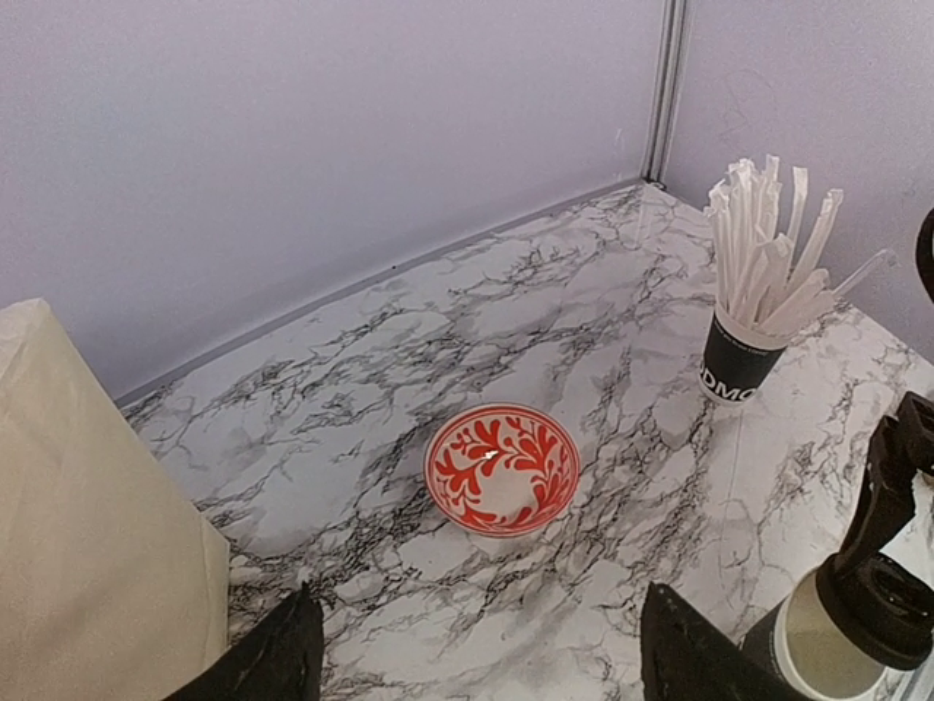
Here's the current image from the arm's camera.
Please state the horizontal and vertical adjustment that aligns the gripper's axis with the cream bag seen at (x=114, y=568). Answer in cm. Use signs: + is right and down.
(-19, 9)
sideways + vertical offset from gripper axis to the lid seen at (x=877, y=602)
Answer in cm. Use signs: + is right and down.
(19, 9)
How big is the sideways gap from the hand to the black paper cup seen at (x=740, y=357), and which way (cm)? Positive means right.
24
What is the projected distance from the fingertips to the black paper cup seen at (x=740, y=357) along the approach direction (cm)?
31
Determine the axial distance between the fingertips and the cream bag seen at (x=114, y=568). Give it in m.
0.07
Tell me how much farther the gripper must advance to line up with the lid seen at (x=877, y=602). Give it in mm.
39
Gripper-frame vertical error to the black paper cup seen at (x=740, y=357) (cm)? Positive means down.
8
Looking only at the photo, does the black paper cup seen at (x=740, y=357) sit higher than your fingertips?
yes
